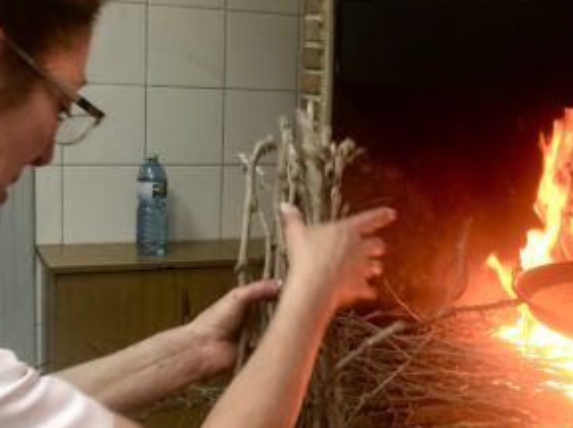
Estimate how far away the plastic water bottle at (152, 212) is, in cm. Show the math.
Opposite edges: (152, 155), (152, 257)
Actual size ≈ 31.4 cm
Size in pixels = 257 − 155 = 102 px
Focal length ≈ 980 px
Distance = focal length × actual size / size in pixels = 980 × 31.4 / 102 = 301.7 cm
